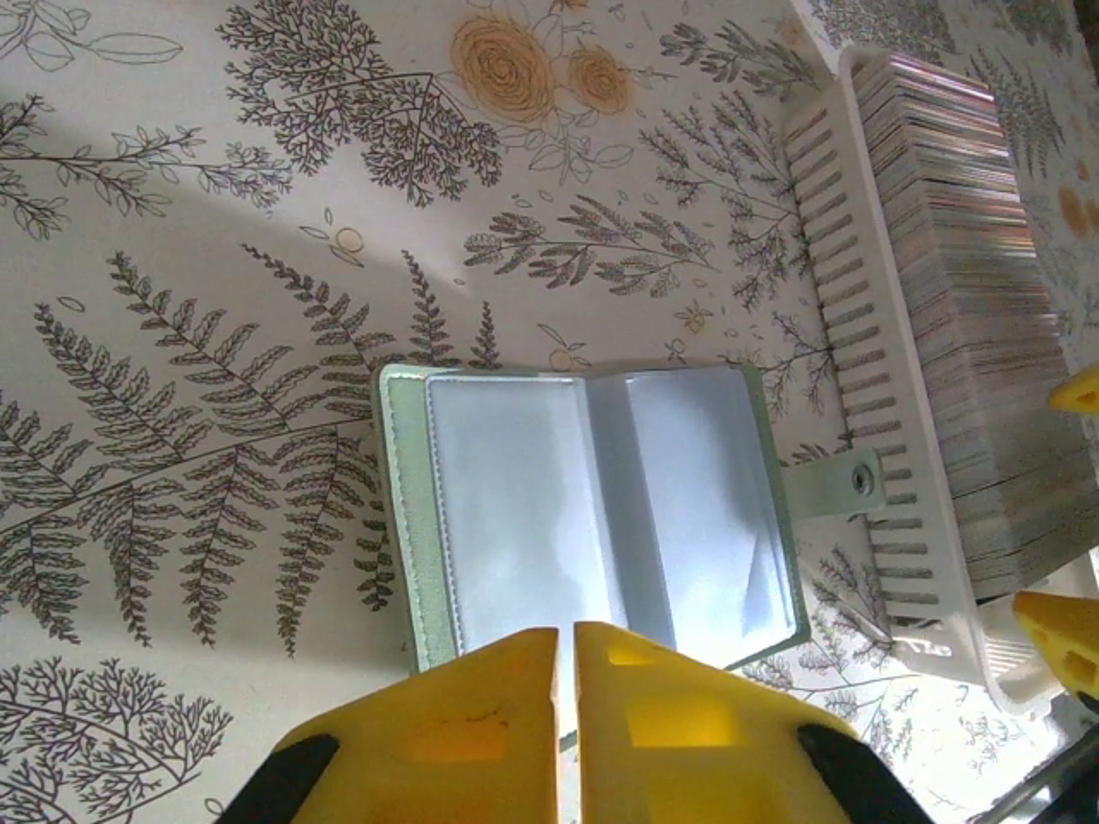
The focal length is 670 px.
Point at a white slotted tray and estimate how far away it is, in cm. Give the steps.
Position in the image: (955, 639)
Opposite edges: (812, 103), (982, 683)
Size in pixels = √((982 - 812)² + (683 - 103)²) = 604 px
True size ≈ 23.9 cm
Distance = focal length · true size / size in pixels = 670 · 23.9 / 604 = 26.5 cm
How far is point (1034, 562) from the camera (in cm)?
23.5
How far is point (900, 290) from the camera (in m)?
0.255
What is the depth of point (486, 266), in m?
0.209
